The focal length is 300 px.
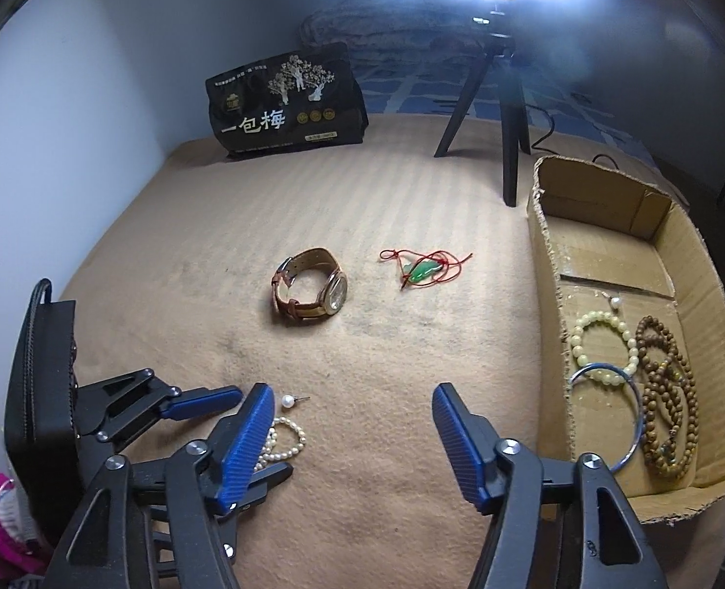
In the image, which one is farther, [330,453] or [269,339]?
[269,339]

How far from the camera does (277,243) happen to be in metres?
0.282

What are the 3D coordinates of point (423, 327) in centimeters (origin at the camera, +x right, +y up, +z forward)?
(4.2, -2.3, 20.1)

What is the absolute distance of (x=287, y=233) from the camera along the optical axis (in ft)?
0.947

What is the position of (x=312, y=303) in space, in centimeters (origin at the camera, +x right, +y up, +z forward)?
(-3.5, -0.6, 20.9)

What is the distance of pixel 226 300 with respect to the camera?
249mm

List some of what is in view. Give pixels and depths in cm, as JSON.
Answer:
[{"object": "cardboard box", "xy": [604, 259], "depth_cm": 19.8}]

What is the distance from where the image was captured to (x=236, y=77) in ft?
1.095

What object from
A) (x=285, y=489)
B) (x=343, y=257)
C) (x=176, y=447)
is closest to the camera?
(x=285, y=489)

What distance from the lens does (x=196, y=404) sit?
0.167m

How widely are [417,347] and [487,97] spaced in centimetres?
61.0

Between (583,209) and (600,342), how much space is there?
13.5 centimetres

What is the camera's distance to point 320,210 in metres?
0.302

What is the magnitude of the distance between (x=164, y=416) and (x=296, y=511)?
102 millimetres

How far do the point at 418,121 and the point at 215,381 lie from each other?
436mm

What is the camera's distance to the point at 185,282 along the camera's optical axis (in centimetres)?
27.7

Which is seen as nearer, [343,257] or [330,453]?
[330,453]

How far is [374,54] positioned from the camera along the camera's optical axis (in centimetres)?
78.3
